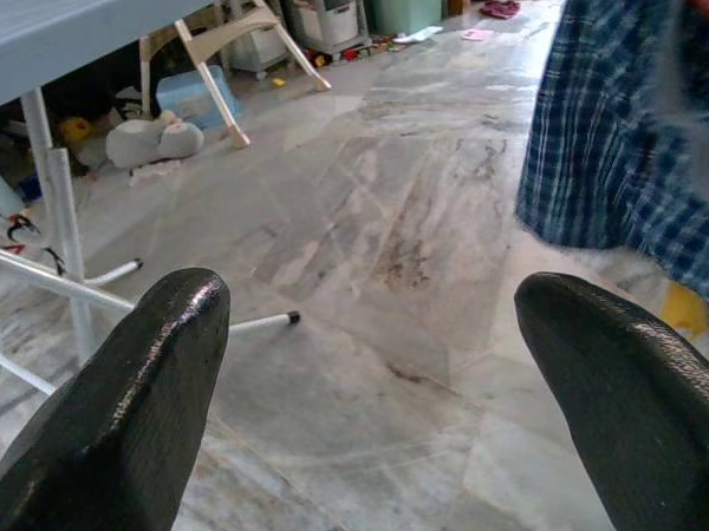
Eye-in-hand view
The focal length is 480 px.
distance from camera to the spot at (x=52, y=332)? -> roughly 122.0 cm
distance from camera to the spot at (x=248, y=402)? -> roughly 97.7 cm
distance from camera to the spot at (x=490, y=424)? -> roughly 85.7 cm
